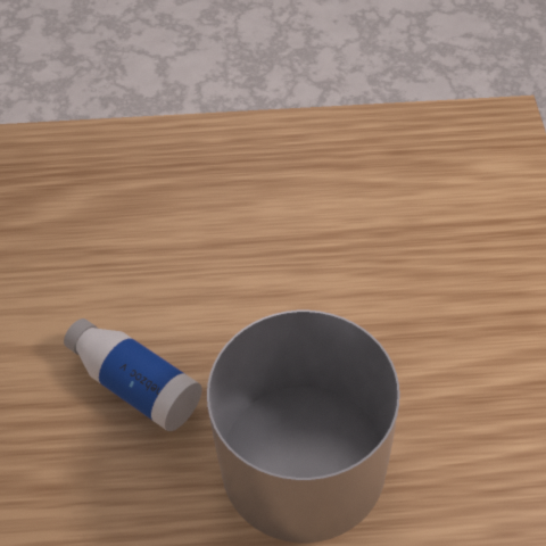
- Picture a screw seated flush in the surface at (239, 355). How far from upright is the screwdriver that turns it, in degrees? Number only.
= 90
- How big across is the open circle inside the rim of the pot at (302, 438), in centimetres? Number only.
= 13.8
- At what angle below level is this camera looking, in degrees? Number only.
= 53
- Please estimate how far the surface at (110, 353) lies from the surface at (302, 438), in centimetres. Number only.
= 17.8
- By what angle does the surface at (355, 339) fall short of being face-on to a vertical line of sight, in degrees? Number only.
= 90
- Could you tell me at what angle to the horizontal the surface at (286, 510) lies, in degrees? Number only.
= 90
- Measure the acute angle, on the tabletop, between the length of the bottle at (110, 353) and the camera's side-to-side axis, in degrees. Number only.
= 37
